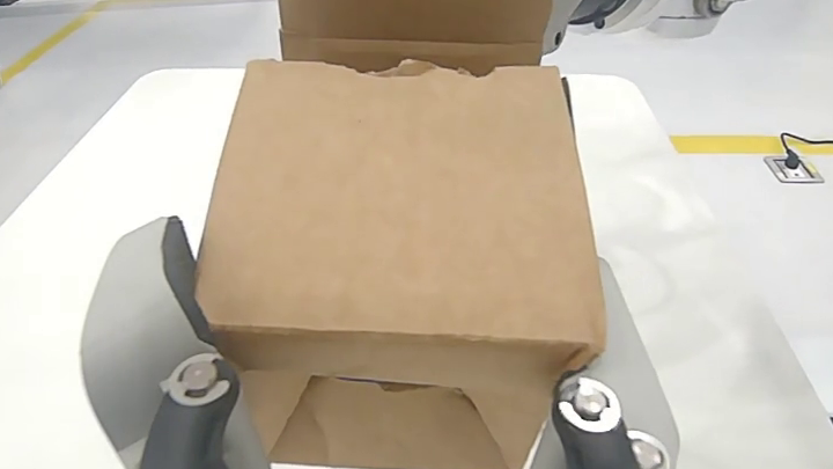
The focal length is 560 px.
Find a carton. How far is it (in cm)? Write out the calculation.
Pixel: (396, 192)
Edges: (208, 214), (591, 232)
Size in pixels = √((591 − 208)² + (232 − 214)²) = 383 px
Physical size ≈ 7.7 cm
Depth = focal length × physical size / size in pixels = 560 × 7.7 / 383 = 11.3 cm
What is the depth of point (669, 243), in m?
0.42
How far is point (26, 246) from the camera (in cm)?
43.8
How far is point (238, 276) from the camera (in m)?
0.10
